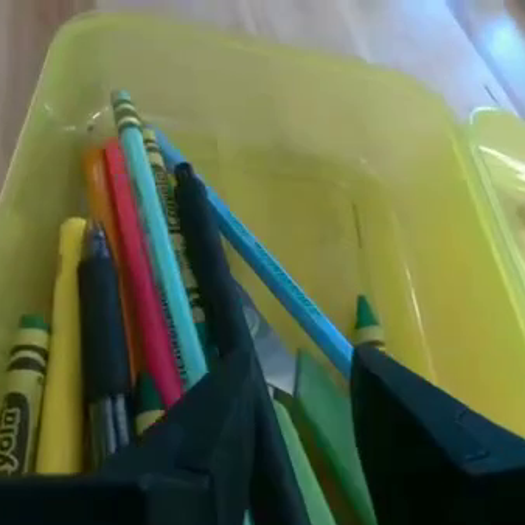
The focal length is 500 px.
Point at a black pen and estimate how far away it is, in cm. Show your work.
Pixel: (103, 326)
Endpoints: (81, 345), (125, 340)
Apparent span = √((125 - 81)² + (345 - 340)²) = 44 px
True span ≈ 1.1 cm
Depth = focal length × true span / apparent span = 500 × 1.1 / 44 = 12.5 cm
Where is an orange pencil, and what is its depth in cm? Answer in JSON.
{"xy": [98, 199], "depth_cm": 15.7}
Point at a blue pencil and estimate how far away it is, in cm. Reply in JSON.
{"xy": [326, 336], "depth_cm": 13.8}
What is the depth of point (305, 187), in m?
0.197
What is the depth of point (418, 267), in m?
0.181
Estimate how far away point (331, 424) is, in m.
0.133
